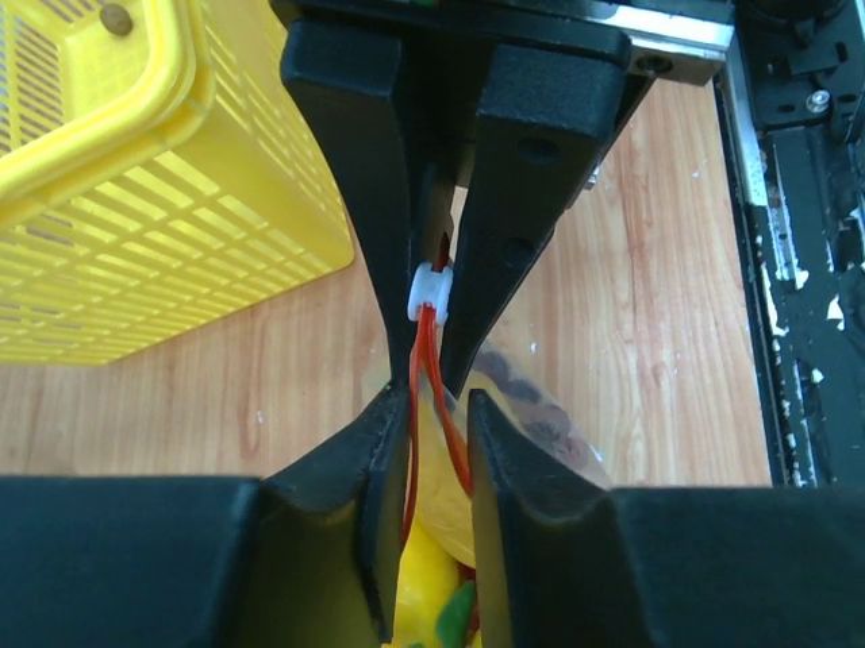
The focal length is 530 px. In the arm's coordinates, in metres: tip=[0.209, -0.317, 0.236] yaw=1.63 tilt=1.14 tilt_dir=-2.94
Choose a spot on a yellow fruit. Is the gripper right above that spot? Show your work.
Yellow fruit: pixel (427, 581)
Where the gripper would land: (538, 434)
Gap right in the image ≈ -0.030 m
Gap up in the image ≈ -0.068 m
Image right, in the arm's axes = (cos(yaw), sin(yaw)) = (cos(1.63), sin(1.63)) = (-0.059, 0.998)
Image up, in the arm's axes = (-sin(yaw), cos(yaw)) = (-0.998, -0.059)
Move = gap right * image right + gap up * image up = -0.030 * (-0.059, 0.998) + (-0.068) * (-0.998, -0.059) = (0.070, -0.026) m
Target = tip + move = (0.209, -0.317) + (0.070, -0.026) = (0.279, -0.343) m
Length of the move = sqrt(0.070^2 + (-0.026)^2) = 0.075 m
Lined up (within 0.02 m)? 0.075 >= 0.02, so no
